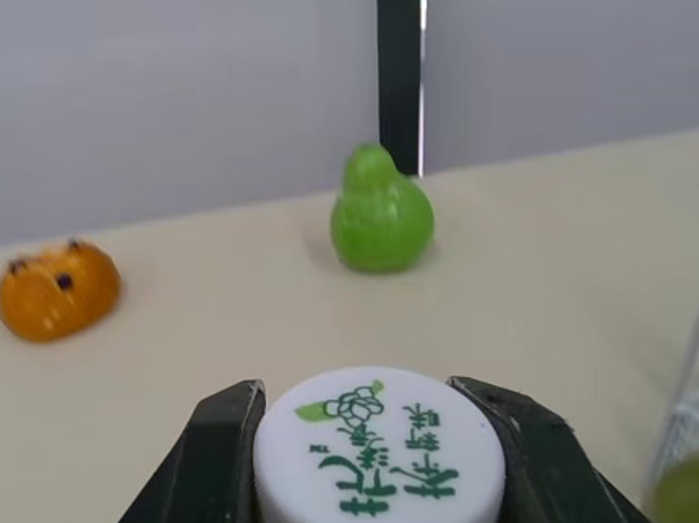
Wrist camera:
If you stretched a string from the green pear toy near 381,214 straight to the white cap near 381,465, how long would it be?
1: 630 millimeters 2: 375 millimeters 3: 223 millimeters
=> 2
What's the actual width across the green pear toy?
1: 69 millimeters 2: 20 millimeters 3: 37 millimeters
=> 1
